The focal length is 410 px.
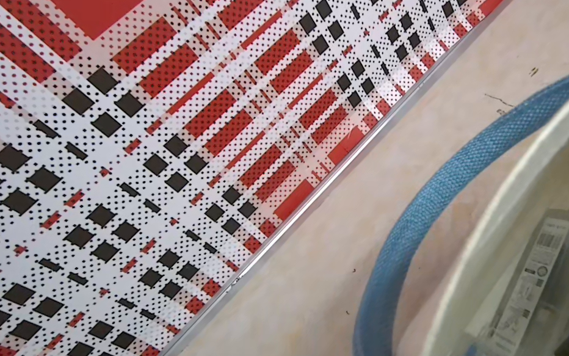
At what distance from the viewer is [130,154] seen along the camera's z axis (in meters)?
0.56

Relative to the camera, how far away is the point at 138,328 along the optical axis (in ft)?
2.12

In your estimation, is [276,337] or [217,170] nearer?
[276,337]

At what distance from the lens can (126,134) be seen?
0.55 meters

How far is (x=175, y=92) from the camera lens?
21.67 inches

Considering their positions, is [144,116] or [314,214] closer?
[144,116]

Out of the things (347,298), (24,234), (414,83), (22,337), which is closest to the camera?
(347,298)

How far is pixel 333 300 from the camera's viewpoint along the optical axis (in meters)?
0.49

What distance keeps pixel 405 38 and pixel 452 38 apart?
0.10 m

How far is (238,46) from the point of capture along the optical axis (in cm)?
55.7

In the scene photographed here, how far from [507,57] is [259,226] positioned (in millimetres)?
446

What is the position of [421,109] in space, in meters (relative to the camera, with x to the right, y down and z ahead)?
(0.209, -0.098, 0.597)

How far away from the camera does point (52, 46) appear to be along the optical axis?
1.602ft

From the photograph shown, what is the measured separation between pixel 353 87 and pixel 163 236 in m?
0.33

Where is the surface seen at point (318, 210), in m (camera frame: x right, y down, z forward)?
(0.054, 0.044, 0.607)

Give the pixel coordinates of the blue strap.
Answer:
(400, 250)

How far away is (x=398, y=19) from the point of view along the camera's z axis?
628 millimetres

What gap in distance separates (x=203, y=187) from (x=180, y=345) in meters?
0.21
